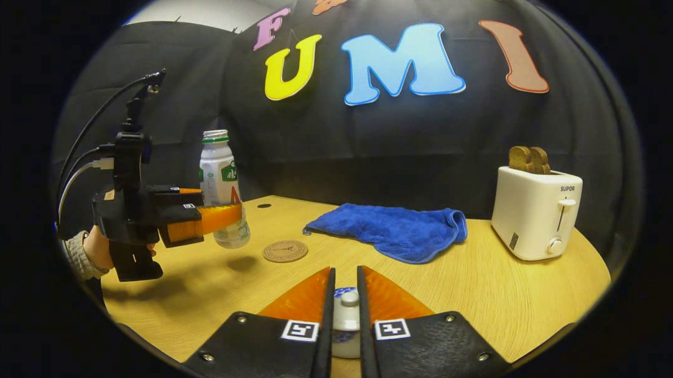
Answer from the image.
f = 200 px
Figure out whether the blue towel at pixel [395, 229] or the point at [400, 198] is nearer the camera. Tell me briefly.
Answer: Closer: the blue towel at pixel [395, 229]
Figure out whether the point at [464, 258] or the round coaster at pixel [285, 250] is nearer the camera. Tell me briefly.
Answer: Closer: the point at [464, 258]
Figure out whether the point at [432, 92] or the point at [188, 137] is nearer the camera. Tell me briefly.
Answer: Closer: the point at [432, 92]
Figure out whether the point at [380, 46] or the point at [382, 234] is nearer the camera. Tell me briefly.
Answer: Closer: the point at [382, 234]
Estimate the true distance between the point at [188, 137] and the round coaster at pixel [285, 250]. Give it in mm. Tell me briefly.
Answer: That's roughly 962 millimeters.
Estimate the distance from the camera to the point at [438, 76]. Give it in mm. Tell me briefly.
Answer: Roughly 404 millimeters from the viewpoint.
